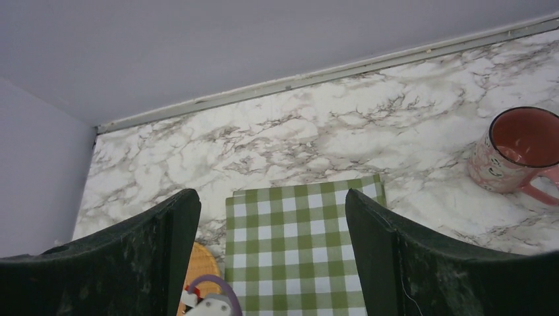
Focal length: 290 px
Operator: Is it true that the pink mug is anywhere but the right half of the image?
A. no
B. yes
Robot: A.
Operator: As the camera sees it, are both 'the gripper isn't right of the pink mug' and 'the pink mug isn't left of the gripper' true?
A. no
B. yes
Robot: B.
